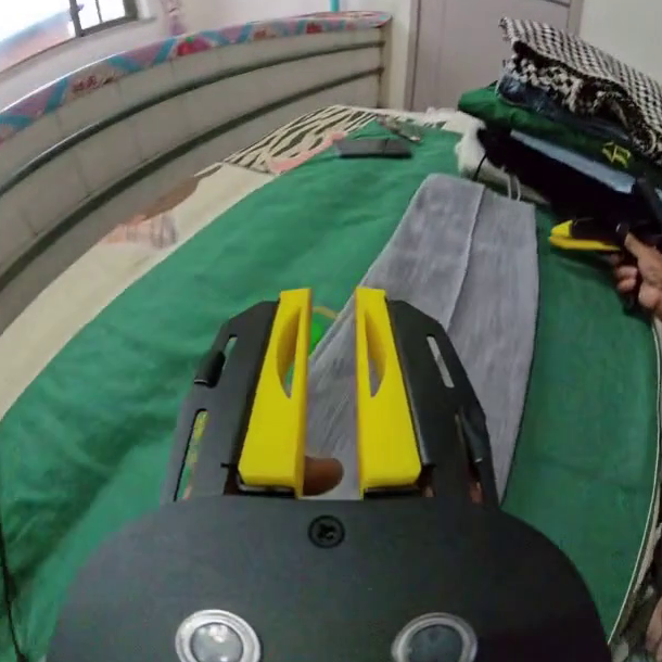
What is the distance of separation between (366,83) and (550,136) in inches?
80.42

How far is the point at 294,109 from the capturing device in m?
1.38

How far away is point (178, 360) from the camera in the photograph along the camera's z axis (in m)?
0.34

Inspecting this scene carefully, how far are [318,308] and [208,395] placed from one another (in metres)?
0.28

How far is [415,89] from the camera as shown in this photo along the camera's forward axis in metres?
1.83

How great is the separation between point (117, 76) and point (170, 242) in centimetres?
76.2

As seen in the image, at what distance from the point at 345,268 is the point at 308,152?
0.43m

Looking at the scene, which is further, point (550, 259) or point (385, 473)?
point (550, 259)

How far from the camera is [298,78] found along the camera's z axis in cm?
127.0

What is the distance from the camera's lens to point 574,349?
32.9cm

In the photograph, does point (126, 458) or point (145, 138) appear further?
point (145, 138)

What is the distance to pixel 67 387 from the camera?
1.002 ft

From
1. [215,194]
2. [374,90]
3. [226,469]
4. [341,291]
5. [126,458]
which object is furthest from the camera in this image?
[374,90]

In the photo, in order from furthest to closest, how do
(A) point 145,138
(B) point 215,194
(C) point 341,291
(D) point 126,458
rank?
1. (A) point 145,138
2. (B) point 215,194
3. (C) point 341,291
4. (D) point 126,458

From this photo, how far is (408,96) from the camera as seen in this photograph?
1.89 metres

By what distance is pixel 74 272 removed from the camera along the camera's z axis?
462 millimetres

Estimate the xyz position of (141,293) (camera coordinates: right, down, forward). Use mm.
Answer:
(-275, -49, 393)

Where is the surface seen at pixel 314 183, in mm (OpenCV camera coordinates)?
(-33, -280, 541)

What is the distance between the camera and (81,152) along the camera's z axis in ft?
2.18

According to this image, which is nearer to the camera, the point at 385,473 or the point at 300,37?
the point at 385,473

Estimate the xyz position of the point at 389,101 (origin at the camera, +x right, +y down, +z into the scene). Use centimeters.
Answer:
(46.8, -183.7, 200.2)

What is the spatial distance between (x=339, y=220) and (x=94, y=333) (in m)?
0.41

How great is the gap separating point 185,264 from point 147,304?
85 millimetres
